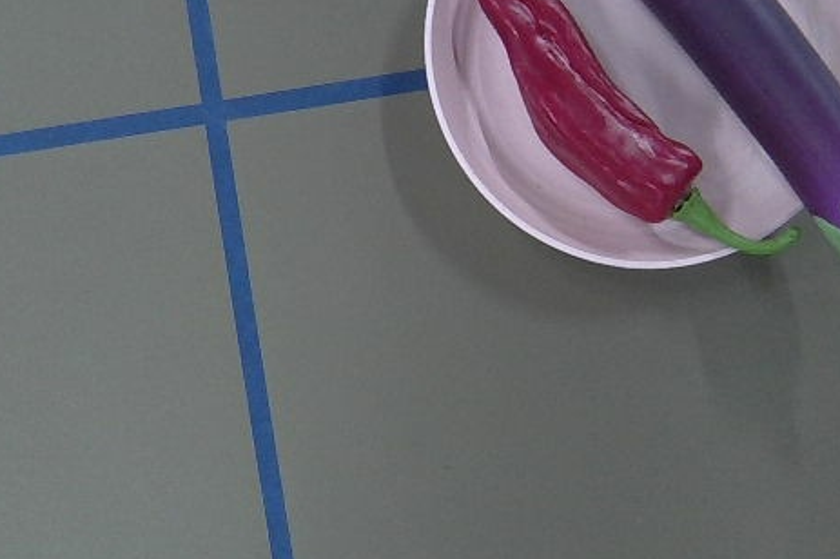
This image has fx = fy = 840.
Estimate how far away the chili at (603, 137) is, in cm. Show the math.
Actual size ≈ 3.8 cm
Endpoints: (570, 171), (635, 105)
Apparent size = √((635 − 570)² + (171 − 105)²) = 93 px
Depth = focal length × actual size ÷ apparent size = 840 × 3.8 ÷ 93 = 34.3 cm
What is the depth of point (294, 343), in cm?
40.3
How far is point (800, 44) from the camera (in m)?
0.349
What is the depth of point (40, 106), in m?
0.402
